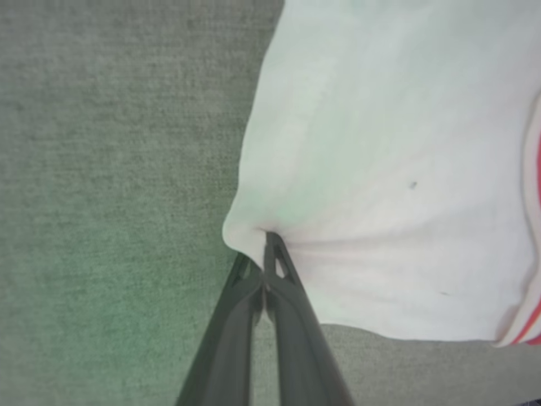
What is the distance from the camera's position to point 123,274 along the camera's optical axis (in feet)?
0.286

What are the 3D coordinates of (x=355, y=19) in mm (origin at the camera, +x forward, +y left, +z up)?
(69, -22, 48)

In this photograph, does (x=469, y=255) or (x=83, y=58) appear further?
(x=469, y=255)

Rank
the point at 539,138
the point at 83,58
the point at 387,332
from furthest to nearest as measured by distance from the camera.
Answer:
the point at 387,332 → the point at 539,138 → the point at 83,58

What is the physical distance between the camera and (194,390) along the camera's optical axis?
5.1cm

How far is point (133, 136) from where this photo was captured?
73mm

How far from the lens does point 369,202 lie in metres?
0.086

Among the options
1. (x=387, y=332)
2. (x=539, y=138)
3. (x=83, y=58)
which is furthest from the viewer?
(x=387, y=332)

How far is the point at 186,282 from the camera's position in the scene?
0.090 m

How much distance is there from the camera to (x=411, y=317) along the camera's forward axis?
0.345 feet

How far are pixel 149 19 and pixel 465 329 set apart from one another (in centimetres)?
15.3

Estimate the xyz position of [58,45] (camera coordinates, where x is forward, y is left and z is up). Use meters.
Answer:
(0.065, 0.053, 0.040)

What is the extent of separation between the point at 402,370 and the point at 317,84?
0.123 meters

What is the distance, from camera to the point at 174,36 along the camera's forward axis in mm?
66

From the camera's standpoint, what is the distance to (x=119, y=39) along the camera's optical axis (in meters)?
0.066

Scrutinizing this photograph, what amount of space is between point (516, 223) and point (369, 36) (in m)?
0.085

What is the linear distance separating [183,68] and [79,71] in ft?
0.087

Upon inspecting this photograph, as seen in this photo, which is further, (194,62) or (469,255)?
(469,255)

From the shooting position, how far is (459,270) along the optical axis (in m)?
0.099

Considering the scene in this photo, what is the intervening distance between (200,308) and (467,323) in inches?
4.13

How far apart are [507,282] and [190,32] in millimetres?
139

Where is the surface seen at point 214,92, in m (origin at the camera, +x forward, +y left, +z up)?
(0.071, 0.015, 0.029)
